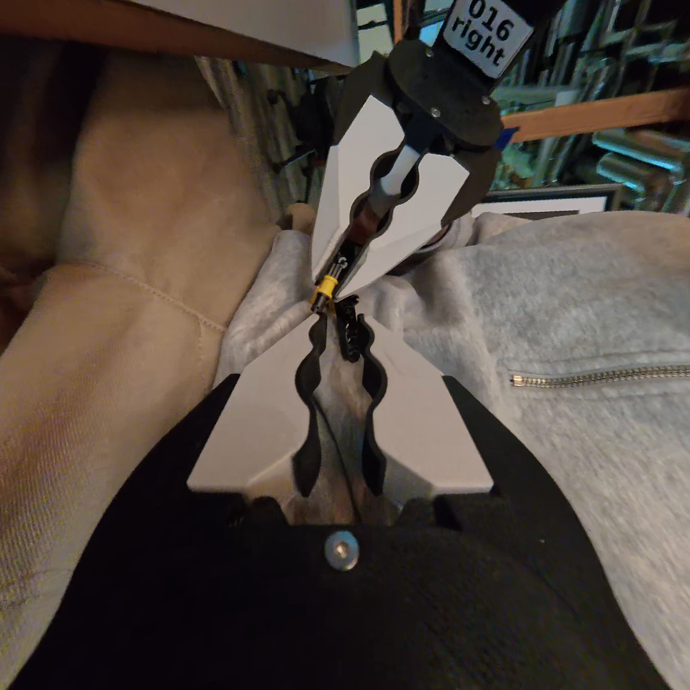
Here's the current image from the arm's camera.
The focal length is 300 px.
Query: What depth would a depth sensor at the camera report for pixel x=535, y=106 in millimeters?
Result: Around 3673 mm
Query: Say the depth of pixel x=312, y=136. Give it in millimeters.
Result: Around 2030 mm
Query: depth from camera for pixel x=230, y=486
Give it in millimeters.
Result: Around 64 mm
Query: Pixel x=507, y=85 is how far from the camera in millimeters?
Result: Around 4662 mm
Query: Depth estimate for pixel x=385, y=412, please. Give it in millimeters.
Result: Around 81 mm
